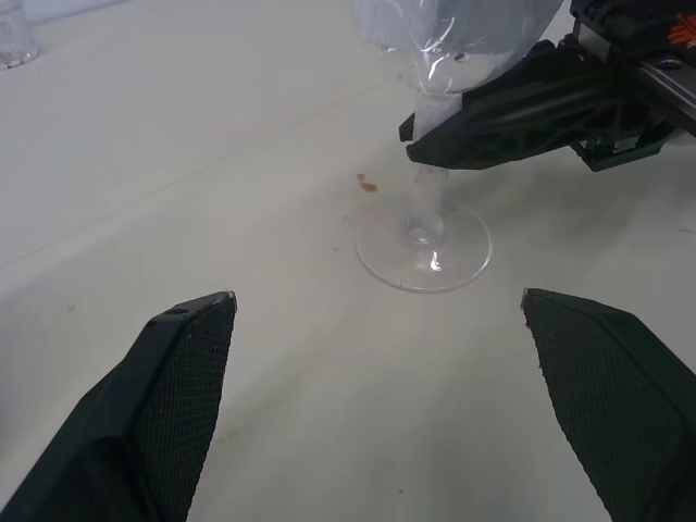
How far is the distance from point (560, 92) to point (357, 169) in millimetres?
142

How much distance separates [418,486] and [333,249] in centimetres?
12.1

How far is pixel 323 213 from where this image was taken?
9.55 inches

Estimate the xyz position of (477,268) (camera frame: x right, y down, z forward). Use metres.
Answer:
(0.064, 0.002, 0.214)

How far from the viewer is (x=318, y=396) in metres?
0.170

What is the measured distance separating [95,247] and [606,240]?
10.66 inches

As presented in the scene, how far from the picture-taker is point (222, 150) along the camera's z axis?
284 millimetres

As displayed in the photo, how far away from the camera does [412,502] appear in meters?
0.141

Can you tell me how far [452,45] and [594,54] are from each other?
56 millimetres

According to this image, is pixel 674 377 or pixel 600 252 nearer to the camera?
pixel 674 377

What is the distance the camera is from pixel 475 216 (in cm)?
23.4

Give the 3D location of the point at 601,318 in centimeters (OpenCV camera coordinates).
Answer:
(4.6, 1.0, 7.7)

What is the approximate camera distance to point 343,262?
8.73 inches

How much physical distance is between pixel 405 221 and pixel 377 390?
0.097 meters

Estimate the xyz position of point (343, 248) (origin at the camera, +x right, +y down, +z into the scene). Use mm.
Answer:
(-3, -8, 227)

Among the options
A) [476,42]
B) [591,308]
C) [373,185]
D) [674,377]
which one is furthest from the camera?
[373,185]

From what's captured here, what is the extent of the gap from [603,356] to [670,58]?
11.0 centimetres

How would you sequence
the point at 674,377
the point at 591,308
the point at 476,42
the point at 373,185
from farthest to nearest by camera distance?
the point at 373,185
the point at 476,42
the point at 591,308
the point at 674,377

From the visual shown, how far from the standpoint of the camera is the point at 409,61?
0.428 ft

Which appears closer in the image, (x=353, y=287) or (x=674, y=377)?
(x=674, y=377)

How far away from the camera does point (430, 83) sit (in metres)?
0.132

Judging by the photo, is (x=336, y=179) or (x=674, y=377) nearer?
(x=674, y=377)

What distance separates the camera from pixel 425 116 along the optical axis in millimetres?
148
